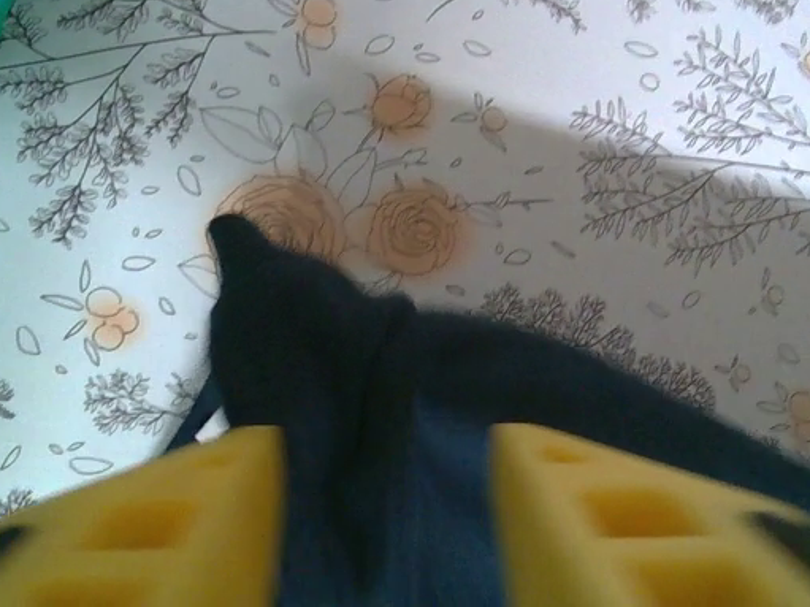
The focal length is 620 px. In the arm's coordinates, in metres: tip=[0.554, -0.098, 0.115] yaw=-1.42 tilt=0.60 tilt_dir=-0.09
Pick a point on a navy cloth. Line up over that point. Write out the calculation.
Navy cloth: at (385, 392)
Where the gripper would land: (338, 387)
Offset right in the image ≈ 0.013 m
Offset up in the image ≈ -0.002 m
Image right, in the arm's axes = (cos(yaw), sin(yaw)) = (cos(-1.42), sin(-1.42)) = (0.150, -0.989)
Image up, in the arm's axes = (-sin(yaw), cos(yaw)) = (0.989, 0.150)
Move = offset right × image right + offset up × image up = 0.013 × (0.150, -0.989) + (-0.002) × (0.989, 0.150) = (0.000, -0.013) m
Goal = tip + move = (0.554, -0.098) + (0.000, -0.013) = (0.554, -0.111) m
Length of the move = √(0.000² + (-0.013)²) = 0.013 m
Lined up before moving (within 0.02 m)? 0.013 < 0.02, so yes
